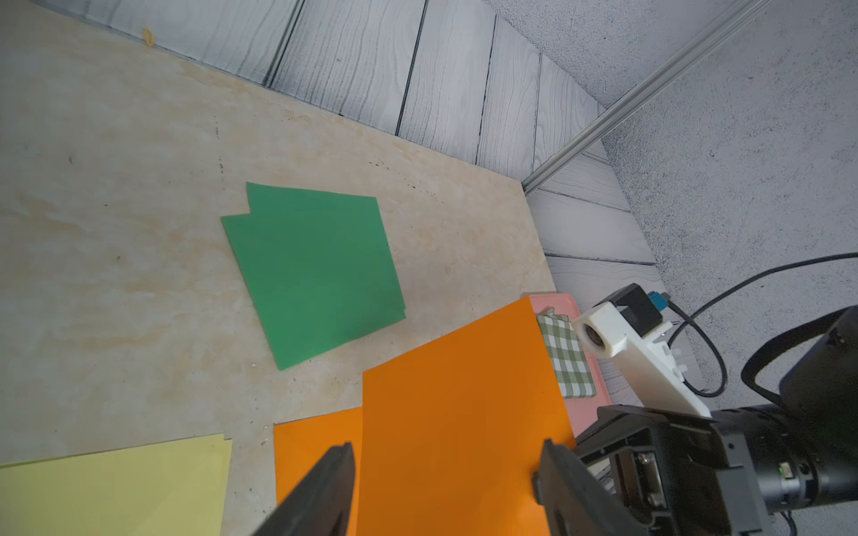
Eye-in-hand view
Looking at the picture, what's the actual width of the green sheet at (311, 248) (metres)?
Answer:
The span of the green sheet at (311, 248) from edge to edge is 0.212 m.
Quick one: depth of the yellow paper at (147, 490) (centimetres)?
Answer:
The camera is separated from the yellow paper at (147, 490) by 25.1 cm.
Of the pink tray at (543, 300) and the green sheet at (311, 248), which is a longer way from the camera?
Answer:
Comparing the green sheet at (311, 248) and the pink tray at (543, 300), the more distant object is the pink tray.
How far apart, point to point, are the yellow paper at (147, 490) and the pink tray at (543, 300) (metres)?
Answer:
Straight-line distance, the yellow paper at (147, 490) to the pink tray at (543, 300): 0.676 m.
